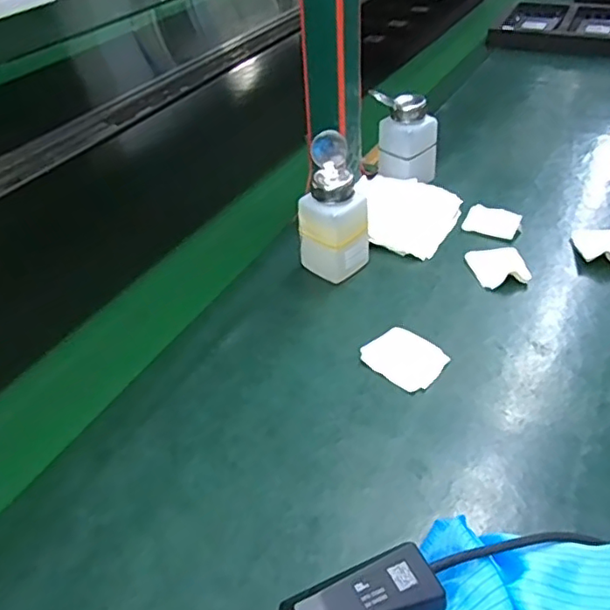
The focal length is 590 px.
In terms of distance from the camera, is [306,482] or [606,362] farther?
[606,362]

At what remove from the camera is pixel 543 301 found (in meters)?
0.533

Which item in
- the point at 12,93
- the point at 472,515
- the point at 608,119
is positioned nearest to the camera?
the point at 472,515

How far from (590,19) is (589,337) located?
85.5 cm

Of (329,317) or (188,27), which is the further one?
(188,27)

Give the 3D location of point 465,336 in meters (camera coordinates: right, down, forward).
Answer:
(0.138, 0.027, 0.505)

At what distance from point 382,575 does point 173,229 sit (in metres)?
0.789

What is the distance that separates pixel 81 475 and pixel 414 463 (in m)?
0.236

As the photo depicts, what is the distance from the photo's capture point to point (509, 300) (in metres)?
0.542

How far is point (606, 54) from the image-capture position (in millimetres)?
974

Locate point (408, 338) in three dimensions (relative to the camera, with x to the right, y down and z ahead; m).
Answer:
(0.088, 0.029, 0.498)

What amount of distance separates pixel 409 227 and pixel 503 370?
0.203 meters

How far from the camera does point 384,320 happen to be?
52.6cm

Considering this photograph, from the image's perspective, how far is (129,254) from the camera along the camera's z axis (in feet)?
2.994

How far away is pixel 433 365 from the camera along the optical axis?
478 mm

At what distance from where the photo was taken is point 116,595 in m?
0.358

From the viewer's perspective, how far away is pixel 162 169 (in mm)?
953

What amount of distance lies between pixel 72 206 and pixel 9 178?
9.3 cm

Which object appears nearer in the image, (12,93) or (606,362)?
(606,362)

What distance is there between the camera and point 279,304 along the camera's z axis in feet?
1.797

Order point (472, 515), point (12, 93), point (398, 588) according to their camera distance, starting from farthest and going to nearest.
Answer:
1. point (12, 93)
2. point (472, 515)
3. point (398, 588)

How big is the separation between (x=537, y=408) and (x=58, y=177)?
2.314ft

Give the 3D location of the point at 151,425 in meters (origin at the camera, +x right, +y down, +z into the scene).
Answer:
(-0.117, 0.091, 0.447)
